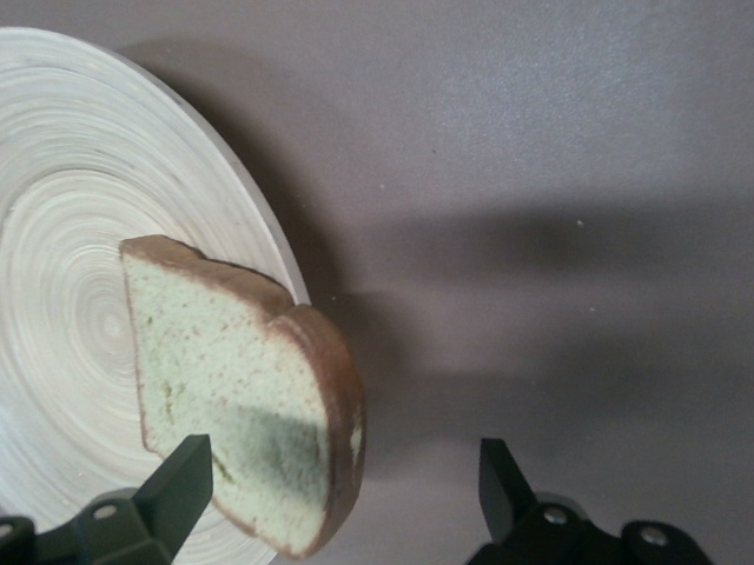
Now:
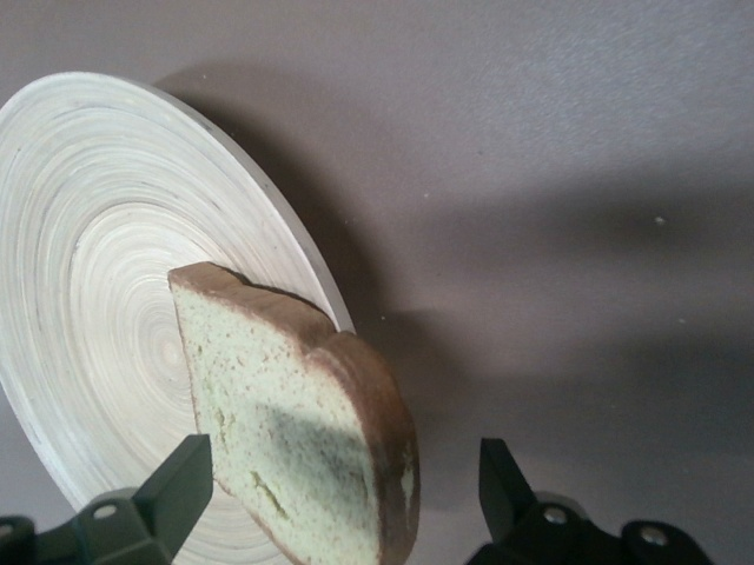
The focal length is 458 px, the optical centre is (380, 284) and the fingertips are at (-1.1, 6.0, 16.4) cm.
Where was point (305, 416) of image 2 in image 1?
[262, 381]
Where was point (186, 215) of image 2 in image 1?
[142, 187]
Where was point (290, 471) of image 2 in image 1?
[241, 436]
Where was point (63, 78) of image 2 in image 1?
[15, 32]
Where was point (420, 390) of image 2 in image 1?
[365, 366]
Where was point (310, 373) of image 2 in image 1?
[270, 340]
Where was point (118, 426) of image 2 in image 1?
[44, 402]
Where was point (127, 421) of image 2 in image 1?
[56, 397]
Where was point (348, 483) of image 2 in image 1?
[300, 442]
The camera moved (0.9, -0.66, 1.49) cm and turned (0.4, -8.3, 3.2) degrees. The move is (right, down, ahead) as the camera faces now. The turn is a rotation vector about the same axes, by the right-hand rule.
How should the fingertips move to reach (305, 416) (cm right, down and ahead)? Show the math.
In image 1: (262, 381)
Lens distortion: small
Corrected for the turn = (262, 381) rotated by (-0.4, 8.3, -3.2) degrees = (336, 386)
Parallax in x = 336 - 305 = 31 px
Pixels from centre = 336 - 380 = -44 px
Depth = (focal length × move right - pixels from centre × move ahead) / parallax = (458 × 0.9 - (-44) × 1.49) / 31 = (412.2 - (-65.56)) / 31 = 477.76 / 31 = 15.4 cm
Right of the camera = (x - centre x) × depth / focal length = (305 - 380) × 15.4 / 458 = -2.5 cm
Down from the camera = (y - centre y) × depth / focal length = (416 - 284) × 15.4 / 458 = 4.4 cm
From the fingertips = (right, down, depth) - fingertips = (-2.5, 4.4, 15.4) - (-1.1, 6.0, 16.4) = (-1.4, -1.6, -1.0) cm
Would closing now pinch that exact spot? maybe
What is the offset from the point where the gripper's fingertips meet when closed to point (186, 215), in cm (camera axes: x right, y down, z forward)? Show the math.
In image 1: (142, 187)
Lens distortion: small
Corrected for the turn = (142, 187) rotated by (-0.4, 8.3, -3.2) degrees = (217, 207)
Parallax in x = 217 - 186 = 31 px
Pixels from centre = 217 - 380 = -163 px
Depth = (focal length × move right - pixels from centre × move ahead) / parallax = (458 × 0.9 - (-163) × 1.49) / 31 = (412.2 - (-242.87)) / 31 = 655.07 / 31 = 21.1 cm
Right of the camera = (x - centre x) × depth / focal length = (186 - 380) × 21.1 / 458 = -8.9 cm
Down from the camera = (y - centre y) × depth / focal length = (215 - 284) × 21.1 / 458 = -3.2 cm
From the fingertips = (right, down, depth) - fingertips = (-8.9, -3.2, 21.1) - (-1.1, 6.0, 16.4) = (-7.8, -9.2, 4.7) cm
Would closing now pinch that exact spot? no
